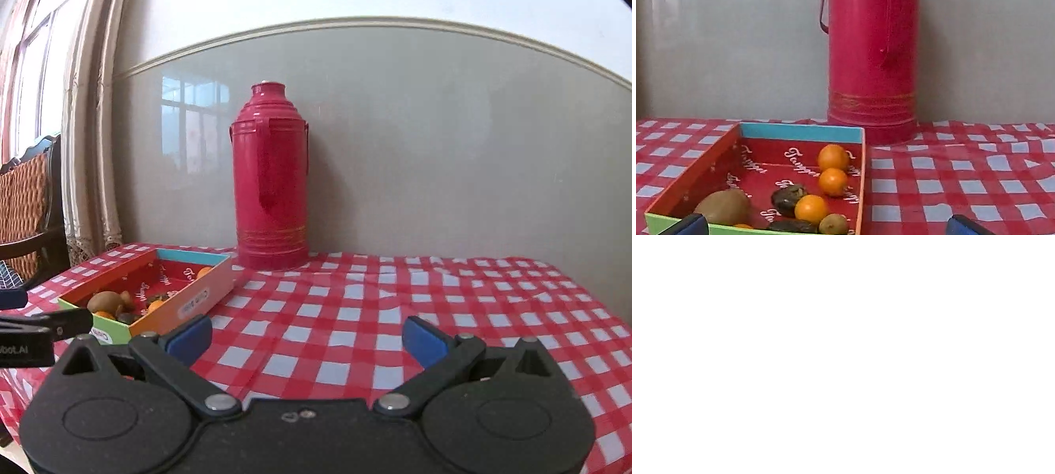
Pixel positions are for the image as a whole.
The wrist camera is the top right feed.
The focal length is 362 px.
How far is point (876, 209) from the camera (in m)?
0.382
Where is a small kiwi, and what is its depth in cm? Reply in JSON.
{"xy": [833, 224], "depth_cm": 30.9}
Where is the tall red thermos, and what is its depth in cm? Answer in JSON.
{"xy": [873, 29], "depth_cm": 49.9}
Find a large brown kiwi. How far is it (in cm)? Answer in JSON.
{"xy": [723, 207], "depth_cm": 29.2}
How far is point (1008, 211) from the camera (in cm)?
35.9
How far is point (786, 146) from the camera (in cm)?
47.5
